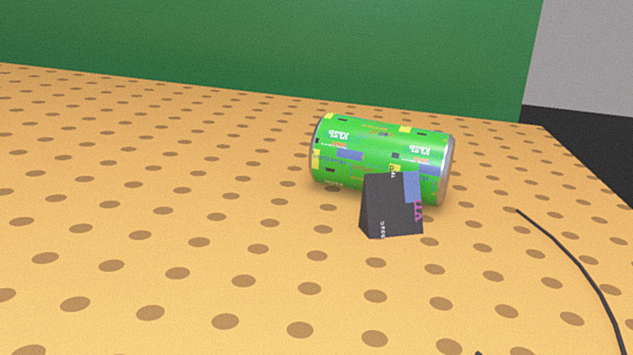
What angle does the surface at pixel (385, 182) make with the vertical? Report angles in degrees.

Roughly 26°.

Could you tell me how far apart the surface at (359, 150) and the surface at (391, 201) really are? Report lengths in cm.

Roughly 6.2 centimeters.

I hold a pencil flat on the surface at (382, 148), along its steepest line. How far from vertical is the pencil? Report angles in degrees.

Roughly 33°.

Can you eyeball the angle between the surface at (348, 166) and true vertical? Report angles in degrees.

Roughly 4°.

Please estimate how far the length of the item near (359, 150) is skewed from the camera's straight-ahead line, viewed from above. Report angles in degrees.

Roughly 72°.

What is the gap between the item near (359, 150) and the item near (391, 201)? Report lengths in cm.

Roughly 1.5 centimeters.

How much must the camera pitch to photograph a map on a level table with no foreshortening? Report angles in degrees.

Roughly 69°.

